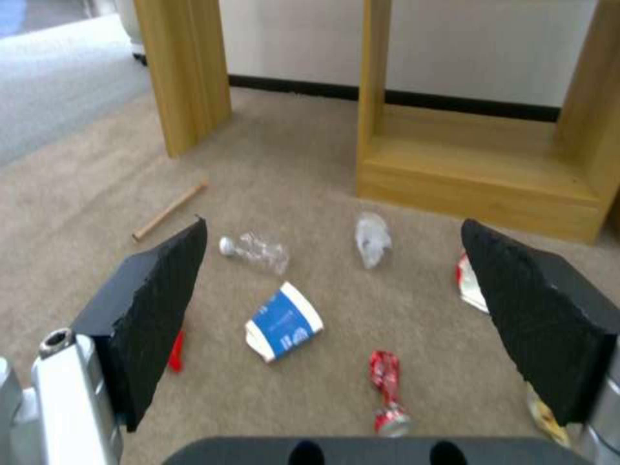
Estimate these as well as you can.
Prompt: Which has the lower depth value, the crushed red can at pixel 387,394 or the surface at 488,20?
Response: the crushed red can at pixel 387,394

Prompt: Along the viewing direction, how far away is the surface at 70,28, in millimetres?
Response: 3014 mm

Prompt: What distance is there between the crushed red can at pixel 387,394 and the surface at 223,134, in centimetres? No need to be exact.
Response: 100 cm

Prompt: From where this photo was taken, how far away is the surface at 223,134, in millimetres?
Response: 1224 mm

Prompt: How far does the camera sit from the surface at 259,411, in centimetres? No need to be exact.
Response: 50 cm

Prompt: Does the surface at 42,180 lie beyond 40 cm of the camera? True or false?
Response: true

